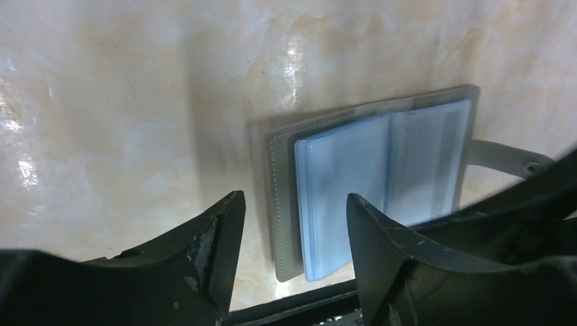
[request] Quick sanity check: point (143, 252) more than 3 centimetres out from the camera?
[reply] yes
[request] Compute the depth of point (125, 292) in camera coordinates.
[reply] about 5.0 centimetres
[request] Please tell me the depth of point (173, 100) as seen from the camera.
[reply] about 13.3 centimetres
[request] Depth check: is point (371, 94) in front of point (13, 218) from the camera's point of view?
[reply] no
